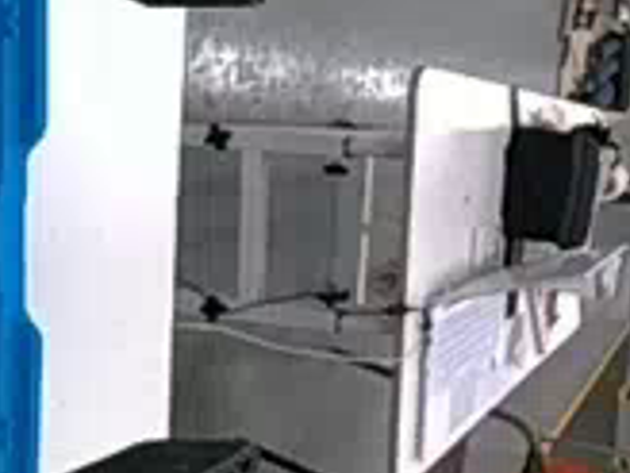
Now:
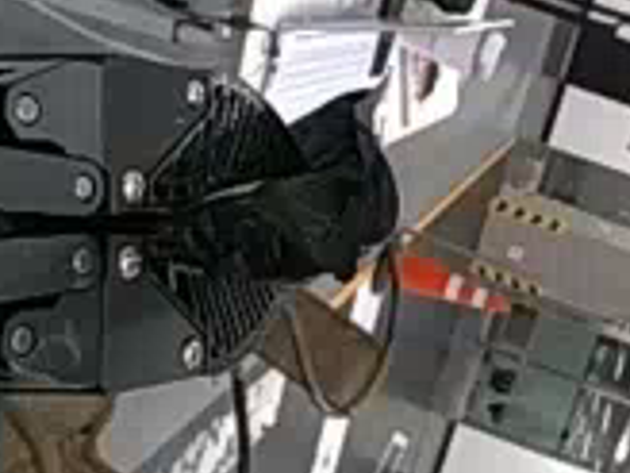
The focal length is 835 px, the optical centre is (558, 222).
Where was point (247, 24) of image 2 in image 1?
[404, 309]
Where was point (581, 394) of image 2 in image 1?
out of view
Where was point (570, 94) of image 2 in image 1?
out of view
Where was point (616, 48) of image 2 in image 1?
out of view
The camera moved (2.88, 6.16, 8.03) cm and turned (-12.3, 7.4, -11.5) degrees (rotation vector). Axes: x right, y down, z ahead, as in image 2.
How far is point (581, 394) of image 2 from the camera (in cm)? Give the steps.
Same point in image 1: out of view, so can't triangulate
Estimated depth ≈ 977.7 cm
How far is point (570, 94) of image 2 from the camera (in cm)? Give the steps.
Same point in image 1: out of view, so can't triangulate
Estimated depth ≈ 880.6 cm
